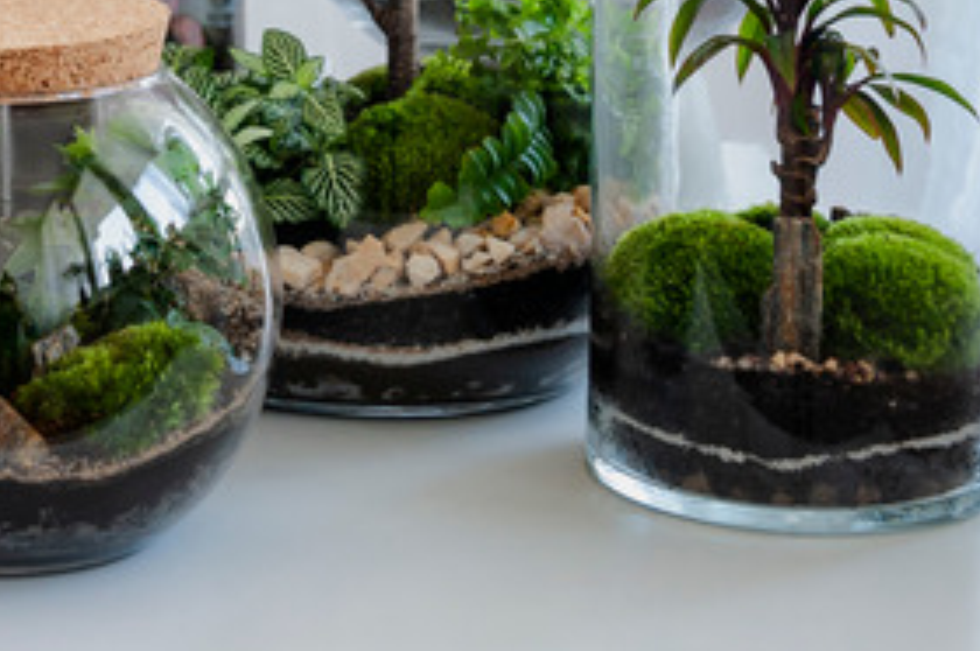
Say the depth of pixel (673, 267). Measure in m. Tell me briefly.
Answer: The distance from the camera to pixel (673, 267) is 1.347 m.
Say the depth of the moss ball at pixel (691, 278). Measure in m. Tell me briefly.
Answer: The distance from the camera to the moss ball at pixel (691, 278) is 1.340 m.
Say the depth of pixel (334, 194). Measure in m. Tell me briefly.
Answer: The distance from the camera to pixel (334, 194) is 1.412 m.
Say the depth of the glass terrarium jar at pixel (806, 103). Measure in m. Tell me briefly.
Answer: The distance from the camera to the glass terrarium jar at pixel (806, 103) is 1.319 m.
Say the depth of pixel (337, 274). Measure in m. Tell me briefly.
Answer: The distance from the camera to pixel (337, 274) is 1.424 m.
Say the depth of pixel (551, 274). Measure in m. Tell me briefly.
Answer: The distance from the camera to pixel (551, 274) is 1.447 m.
